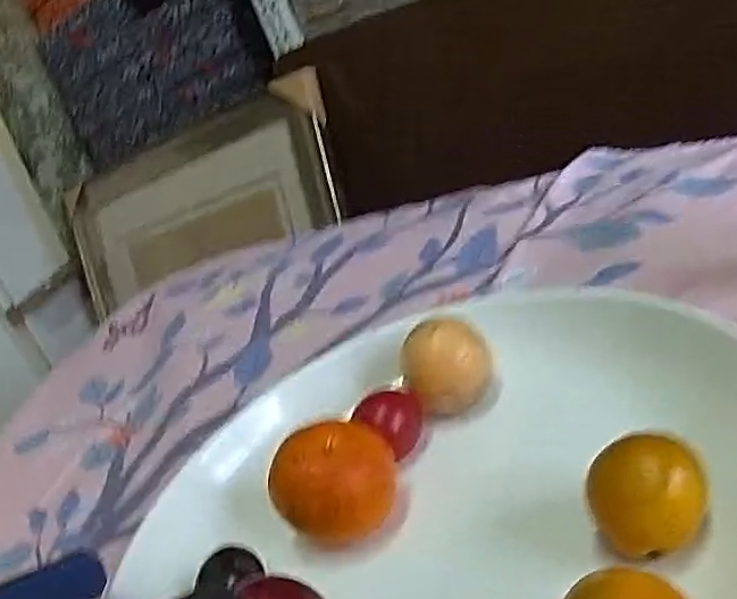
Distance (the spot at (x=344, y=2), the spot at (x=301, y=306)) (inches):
33.2
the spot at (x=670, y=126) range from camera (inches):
37.7
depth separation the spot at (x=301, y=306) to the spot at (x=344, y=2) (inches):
26.1
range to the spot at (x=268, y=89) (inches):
46.3
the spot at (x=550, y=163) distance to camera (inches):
41.6
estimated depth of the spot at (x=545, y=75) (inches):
39.7
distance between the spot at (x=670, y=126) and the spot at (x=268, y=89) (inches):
25.8
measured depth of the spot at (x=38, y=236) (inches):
57.0
